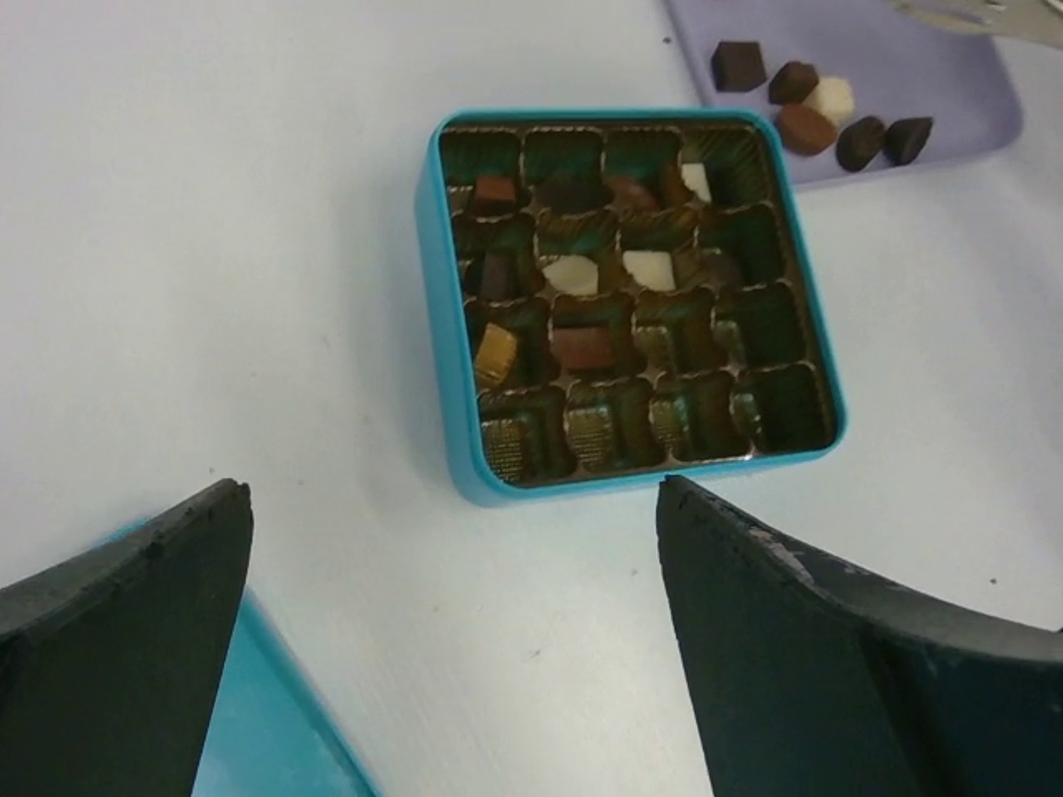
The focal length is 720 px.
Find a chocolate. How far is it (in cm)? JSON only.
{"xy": [736, 65], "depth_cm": 42.1}
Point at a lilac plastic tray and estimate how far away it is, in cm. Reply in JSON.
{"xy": [922, 70], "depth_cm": 46.8}
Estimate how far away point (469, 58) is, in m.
0.41
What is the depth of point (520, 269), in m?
0.35
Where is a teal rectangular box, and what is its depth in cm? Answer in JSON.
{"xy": [618, 266], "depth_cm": 35.5}
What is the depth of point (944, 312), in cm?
43.1
